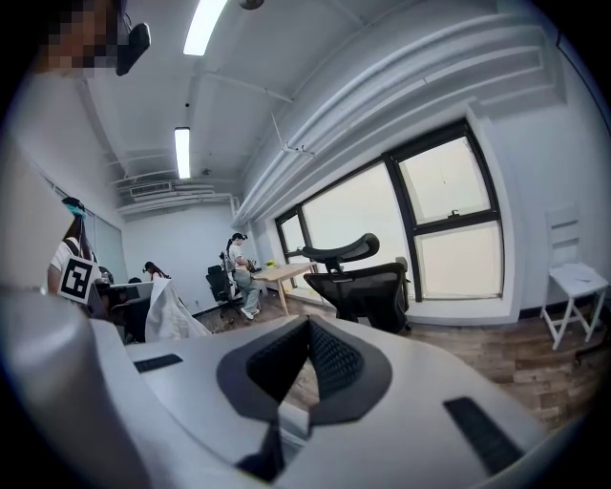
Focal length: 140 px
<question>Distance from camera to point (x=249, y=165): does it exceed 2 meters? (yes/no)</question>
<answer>yes</answer>
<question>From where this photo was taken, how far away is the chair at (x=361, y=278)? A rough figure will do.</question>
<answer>0.6 meters or so.</answer>
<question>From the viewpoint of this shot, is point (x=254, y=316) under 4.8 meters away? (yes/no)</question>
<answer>yes</answer>
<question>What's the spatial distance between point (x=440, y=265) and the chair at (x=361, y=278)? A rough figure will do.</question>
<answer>Roughly 1.3 meters.</answer>
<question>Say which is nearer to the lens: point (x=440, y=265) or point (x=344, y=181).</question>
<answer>Closer: point (x=440, y=265)</answer>
